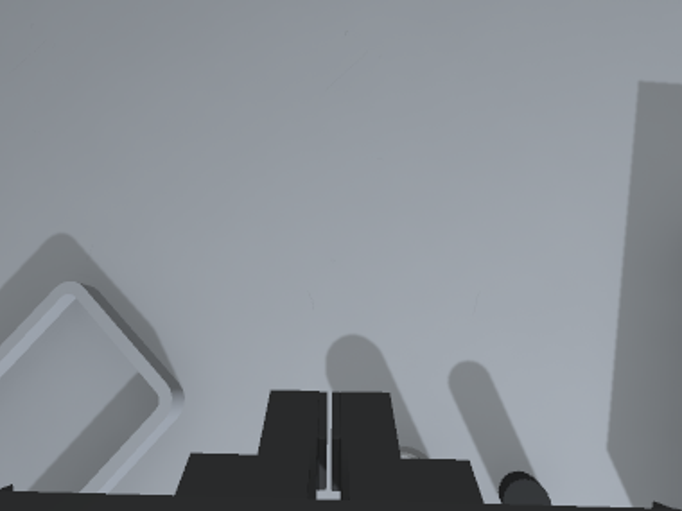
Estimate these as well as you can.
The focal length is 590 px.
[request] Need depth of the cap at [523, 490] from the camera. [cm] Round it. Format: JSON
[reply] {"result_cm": 23}
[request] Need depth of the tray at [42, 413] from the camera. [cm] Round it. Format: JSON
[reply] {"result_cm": 29}
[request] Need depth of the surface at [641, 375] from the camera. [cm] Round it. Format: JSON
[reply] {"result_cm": 25}
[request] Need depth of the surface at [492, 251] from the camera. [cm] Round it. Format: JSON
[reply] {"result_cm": 27}
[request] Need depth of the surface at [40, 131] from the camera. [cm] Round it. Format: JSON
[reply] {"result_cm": 33}
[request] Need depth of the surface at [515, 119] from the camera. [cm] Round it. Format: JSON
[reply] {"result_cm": 29}
